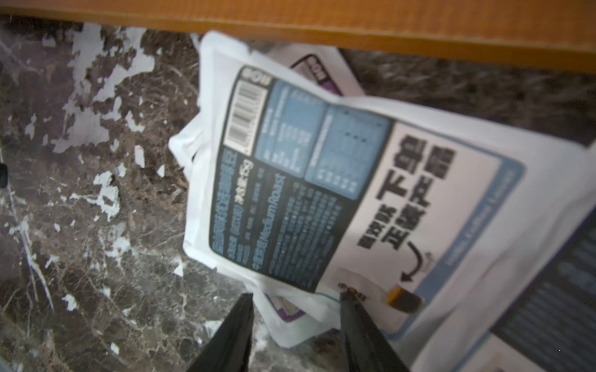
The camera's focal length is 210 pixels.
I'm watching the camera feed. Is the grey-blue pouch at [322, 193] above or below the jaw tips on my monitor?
Above
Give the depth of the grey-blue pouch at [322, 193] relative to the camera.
About 0.080 metres
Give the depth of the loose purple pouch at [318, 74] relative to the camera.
About 0.099 metres
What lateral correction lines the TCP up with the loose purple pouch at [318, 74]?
Right by 0.010 metres
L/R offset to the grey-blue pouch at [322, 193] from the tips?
Right by 0.010 metres
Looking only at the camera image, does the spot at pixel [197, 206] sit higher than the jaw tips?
Yes
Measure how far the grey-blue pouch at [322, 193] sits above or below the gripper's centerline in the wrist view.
Up by 0.050 metres
